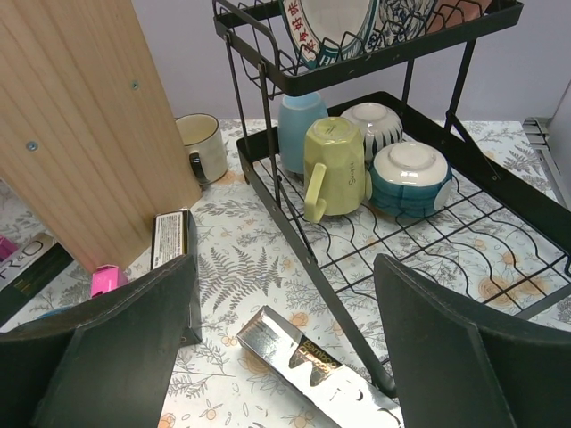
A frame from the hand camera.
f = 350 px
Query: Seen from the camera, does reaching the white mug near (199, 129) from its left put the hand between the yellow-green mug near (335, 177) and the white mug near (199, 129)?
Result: no
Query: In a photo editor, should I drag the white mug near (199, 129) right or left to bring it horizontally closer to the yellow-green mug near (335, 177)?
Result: right
